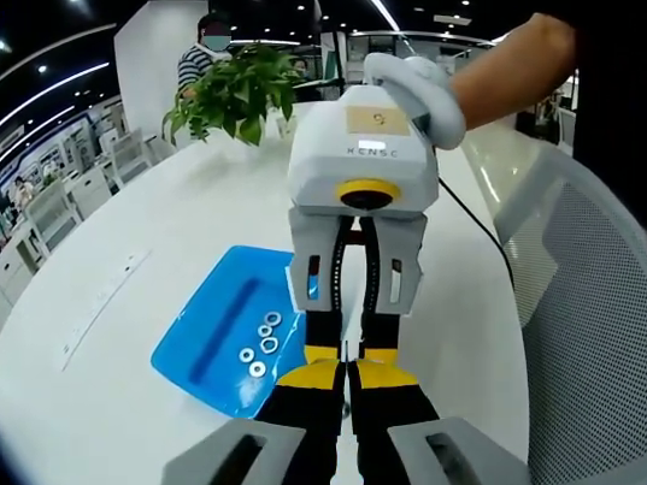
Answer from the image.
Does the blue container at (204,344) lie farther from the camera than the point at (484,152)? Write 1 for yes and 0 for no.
0

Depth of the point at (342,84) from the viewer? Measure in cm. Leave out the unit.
171.3

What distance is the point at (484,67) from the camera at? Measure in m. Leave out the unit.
0.162

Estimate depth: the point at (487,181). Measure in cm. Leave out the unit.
212.1

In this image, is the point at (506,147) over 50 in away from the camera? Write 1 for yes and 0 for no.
1

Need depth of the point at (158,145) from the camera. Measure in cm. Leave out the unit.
228.6

